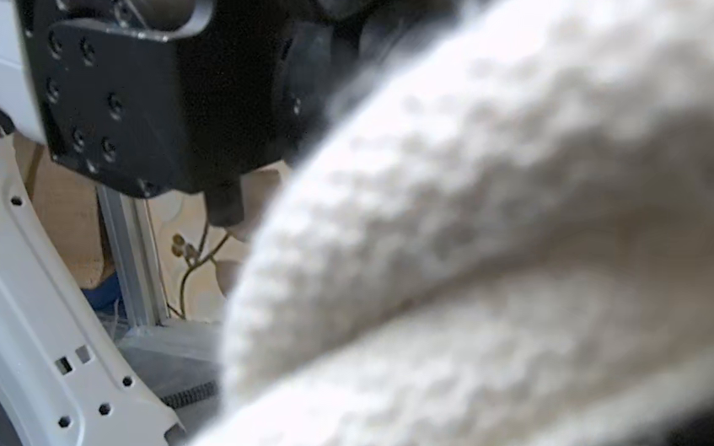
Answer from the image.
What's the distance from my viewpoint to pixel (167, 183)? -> 14.9cm.
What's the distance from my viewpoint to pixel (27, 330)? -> 30.9cm.
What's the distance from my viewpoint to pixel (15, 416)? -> 30.9cm.
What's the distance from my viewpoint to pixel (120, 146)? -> 15.7cm.
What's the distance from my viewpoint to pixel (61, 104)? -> 16.9cm.
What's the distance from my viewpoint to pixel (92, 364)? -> 32.5cm.
